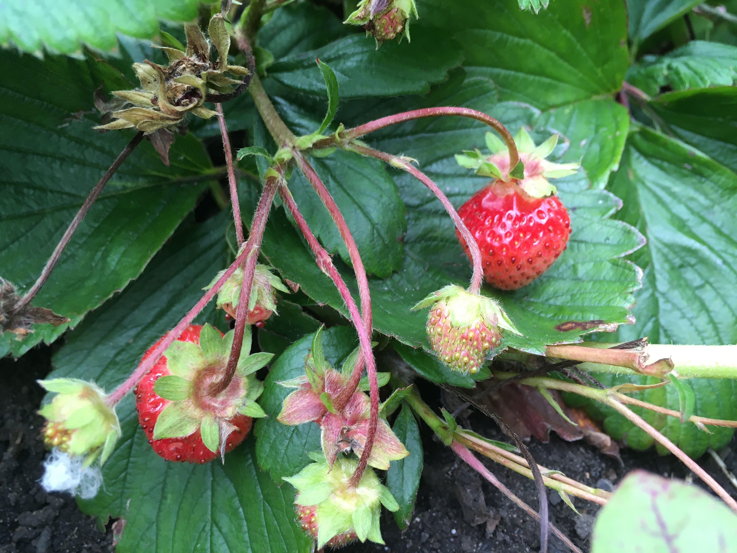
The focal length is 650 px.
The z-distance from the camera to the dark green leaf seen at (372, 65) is 7 in.
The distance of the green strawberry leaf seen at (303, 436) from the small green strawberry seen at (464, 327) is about 2 in.
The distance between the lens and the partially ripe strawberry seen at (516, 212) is 7 in.
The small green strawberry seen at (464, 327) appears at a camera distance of 6 in.
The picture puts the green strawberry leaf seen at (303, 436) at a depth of 6 in.
